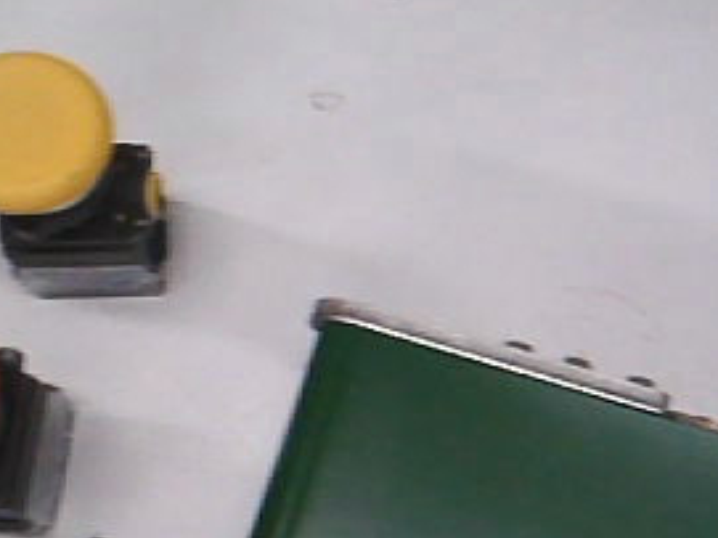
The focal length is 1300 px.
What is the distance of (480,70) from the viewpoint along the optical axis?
1.253ft

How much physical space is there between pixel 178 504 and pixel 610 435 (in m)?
0.123

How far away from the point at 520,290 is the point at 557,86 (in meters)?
0.065

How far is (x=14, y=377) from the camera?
31.2cm

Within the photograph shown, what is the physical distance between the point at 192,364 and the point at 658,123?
5.85 inches

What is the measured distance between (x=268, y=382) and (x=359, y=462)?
81 mm

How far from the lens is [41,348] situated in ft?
1.172

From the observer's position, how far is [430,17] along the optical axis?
0.389 meters

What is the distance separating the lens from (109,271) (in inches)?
13.49

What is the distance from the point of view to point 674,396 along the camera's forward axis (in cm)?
34.4

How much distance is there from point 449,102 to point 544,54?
3.3cm

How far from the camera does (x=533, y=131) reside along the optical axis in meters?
0.374

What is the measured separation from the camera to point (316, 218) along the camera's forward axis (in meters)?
0.367

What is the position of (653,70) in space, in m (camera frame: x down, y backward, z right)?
(-0.059, -0.380, 0.087)

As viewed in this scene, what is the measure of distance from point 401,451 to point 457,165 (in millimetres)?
120

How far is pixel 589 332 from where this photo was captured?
35.2 centimetres

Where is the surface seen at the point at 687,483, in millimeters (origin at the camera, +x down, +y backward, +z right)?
(46, -269, 70)

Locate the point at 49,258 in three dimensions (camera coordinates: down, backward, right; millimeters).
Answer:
(-2, -333, -75)
